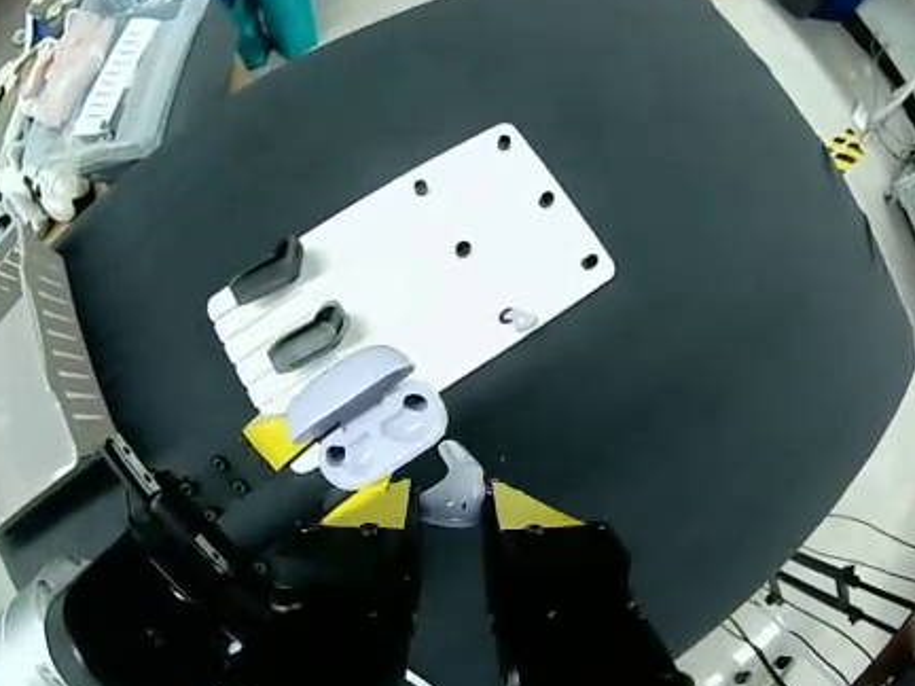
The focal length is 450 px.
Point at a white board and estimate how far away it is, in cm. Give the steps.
Position in the image: (475, 240)
Edge pixels: (356, 203), (460, 378)
Size in pixels = sqrt((460 - 356)^2 + (378 - 203)^2) = 204 px
Real size: about 15.9 cm
Distance from the camera = focal length * real size / size in pixels = 450 * 15.9 / 204 = 35.1 cm
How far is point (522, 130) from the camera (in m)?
0.365
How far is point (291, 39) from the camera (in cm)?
112.6
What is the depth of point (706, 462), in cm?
33.2
